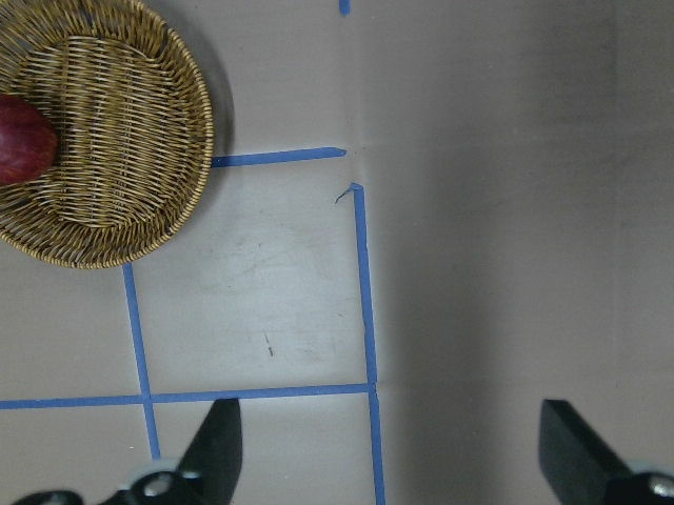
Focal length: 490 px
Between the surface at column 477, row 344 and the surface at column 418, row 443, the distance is 11.8 centimetres.
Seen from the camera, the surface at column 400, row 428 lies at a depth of 49.3 centimetres.
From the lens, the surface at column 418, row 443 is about 49.4 centimetres away.
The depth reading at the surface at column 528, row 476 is 49.4 centimetres.
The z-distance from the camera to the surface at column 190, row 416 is 50.3 centimetres.
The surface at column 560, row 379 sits 47.6 centimetres from the camera.
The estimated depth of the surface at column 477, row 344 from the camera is 47.5 centimetres.
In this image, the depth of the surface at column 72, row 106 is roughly 45.4 centimetres.
